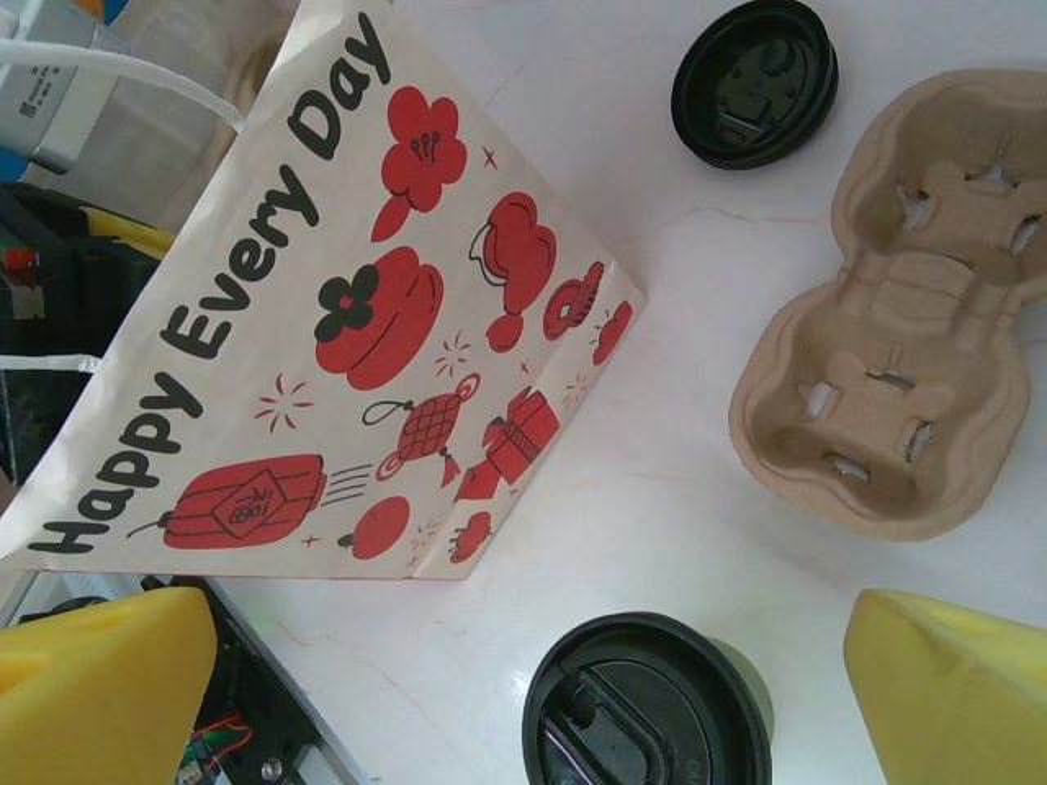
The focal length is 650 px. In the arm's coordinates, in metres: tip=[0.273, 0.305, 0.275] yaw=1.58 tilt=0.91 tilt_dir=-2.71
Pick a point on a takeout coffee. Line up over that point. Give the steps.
Takeout coffee: at (648, 713)
Where the gripper would land: (781, 621)
Offset right in the picture ≈ -0.029 m
Offset up in the picture ≈ -0.029 m
Picture right, in the arm's axes = (cos(yaw), sin(yaw)) = (cos(1.58), sin(1.58)) = (-0.009, 1.000)
Picture up, in the arm's axes = (-sin(yaw), cos(yaw)) = (-1.000, -0.009)
Move = offset right × picture right + offset up × picture up = -0.029 × (-0.009, 1.000) + (-0.029) × (-1.000, -0.009) = (0.029, -0.029) m
Target = tip + move = (0.273, 0.305) + (0.029, -0.029) = (0.302, 0.276) m
Length of the move = √(0.029² + (-0.029)²) = 0.041 m
Lined up before moving (within 0.02 m)? 0.041 ≥ 0.02, so no
